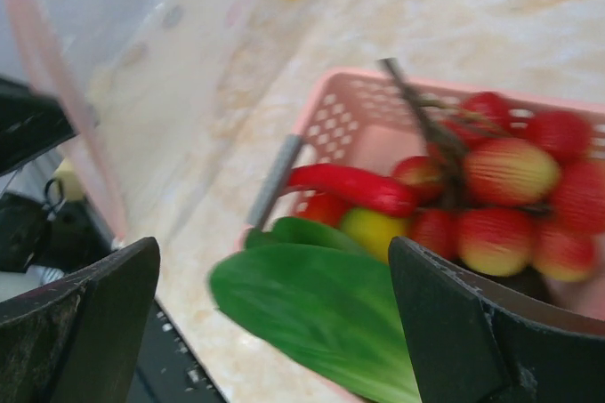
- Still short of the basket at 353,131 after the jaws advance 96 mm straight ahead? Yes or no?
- yes
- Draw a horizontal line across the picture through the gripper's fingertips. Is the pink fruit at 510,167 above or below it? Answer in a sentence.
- In the picture, the pink fruit at 510,167 is above the gripper's fingertips.
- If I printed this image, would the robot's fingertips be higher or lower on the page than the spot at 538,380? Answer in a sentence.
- The robot's fingertips are higher in the image.
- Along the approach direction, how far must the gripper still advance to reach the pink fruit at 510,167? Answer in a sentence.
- The along-axis distance from the fingertips to the pink fruit at 510,167 works out to 52 mm.
